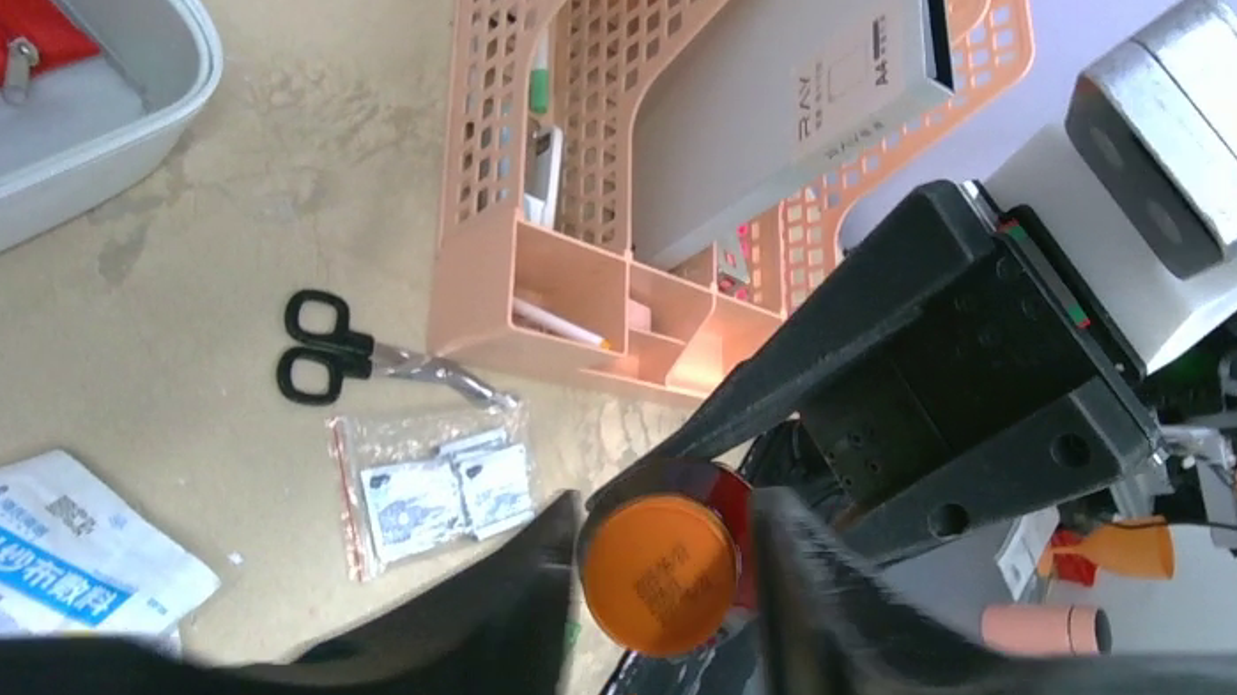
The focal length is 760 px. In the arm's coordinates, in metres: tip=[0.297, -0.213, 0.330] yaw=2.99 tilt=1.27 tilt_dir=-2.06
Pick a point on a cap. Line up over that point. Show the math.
Cap: pixel (662, 557)
Spot straight below the gripper: (204, 560)
Gap right in the picture ≈ -0.004 m
Gap up in the picture ≈ -0.011 m
Picture right, in the arm's axes = (cos(yaw), sin(yaw)) = (cos(2.99), sin(2.99)) = (-0.989, 0.151)
Picture up, in the arm's axes = (-sin(yaw), cos(yaw)) = (-0.151, -0.989)
Move = gap right * picture right + gap up * picture up = -0.004 * (-0.989, 0.151) + (-0.011) * (-0.151, -0.989) = (0.006, 0.010) m
New position = tip + move = (0.297, -0.213) + (0.006, 0.010) = (0.303, -0.203) m
Length of the move = sqrt(0.006^2 + 0.010^2) = 0.012 m
Lined up already (within 0.02 m)? 0.012 < 0.02, so yes
